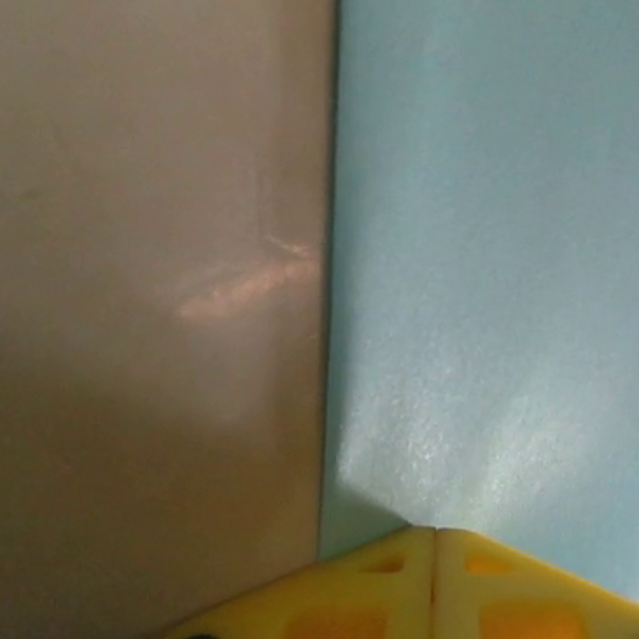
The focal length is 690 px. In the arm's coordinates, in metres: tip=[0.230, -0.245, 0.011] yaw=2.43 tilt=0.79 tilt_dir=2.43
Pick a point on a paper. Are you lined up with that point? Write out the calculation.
Paper: at (559, 203)
Going straight down, the gripper lands at: (421, 559)
Offset right in the image: about 0.024 m
Offset up in the image: about 0.046 m
Image right, in the arm's axes = (cos(yaw), sin(yaw)) = (cos(2.43), sin(2.43)) = (-0.757, 0.653)
Image up, in the arm's axes = (-sin(yaw), cos(yaw)) = (-0.653, -0.757)
Move = offset right * image right + offset up * image up = 0.024 * (-0.757, 0.653) + 0.046 * (-0.653, -0.757) = (-0.048, -0.019) m
New position = tip + move = (0.230, -0.245) + (-0.048, -0.019) = (0.182, -0.264) m
Distance to move = sqrt((-0.048)^2 + (-0.019)^2) = 0.052 m
Lined up (within 0.02 m)? 0.052 >= 0.02, so no
